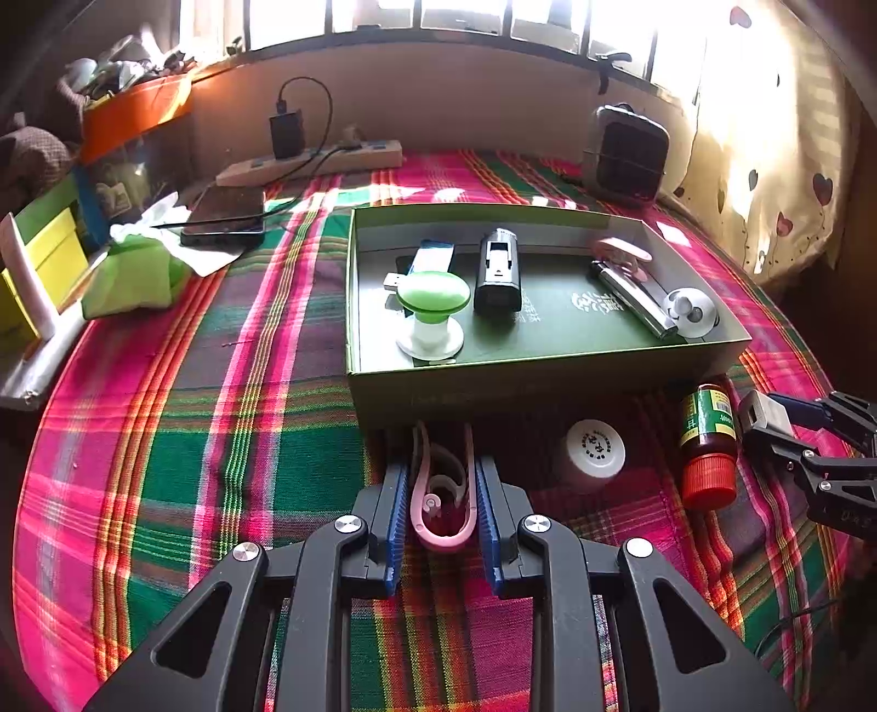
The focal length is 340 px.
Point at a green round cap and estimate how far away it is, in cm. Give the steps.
Pixel: (437, 295)
Edge pixels: (397, 290), (469, 297)
Size in pixels = √((469 - 397)² + (297 - 290)²) = 72 px
Actual size ≈ 3.2 cm
Depth = focal length · actual size / size in pixels = 340 · 3.2 / 72 = 15.1 cm
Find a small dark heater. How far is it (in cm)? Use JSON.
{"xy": [625, 154], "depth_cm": 31.6}
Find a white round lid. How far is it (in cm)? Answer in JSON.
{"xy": [595, 446], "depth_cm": 11.9}
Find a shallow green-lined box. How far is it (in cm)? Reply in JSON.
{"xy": [574, 344], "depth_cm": 17.8}
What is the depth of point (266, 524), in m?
0.110
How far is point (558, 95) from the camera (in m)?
0.399
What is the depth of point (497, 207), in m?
0.219
